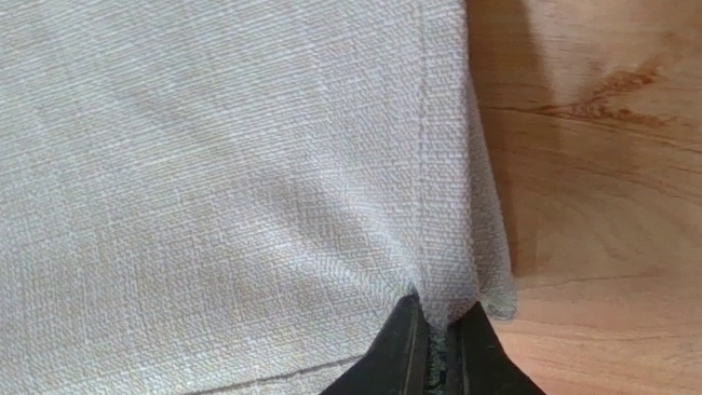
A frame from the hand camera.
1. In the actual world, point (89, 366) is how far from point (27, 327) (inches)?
0.8 in
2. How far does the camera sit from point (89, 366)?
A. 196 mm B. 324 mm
A
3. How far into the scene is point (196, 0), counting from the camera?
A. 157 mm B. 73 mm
A
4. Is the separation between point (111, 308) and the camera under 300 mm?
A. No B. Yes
B
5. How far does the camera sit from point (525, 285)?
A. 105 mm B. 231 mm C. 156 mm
C
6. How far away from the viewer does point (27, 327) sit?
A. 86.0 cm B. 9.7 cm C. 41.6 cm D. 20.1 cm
D
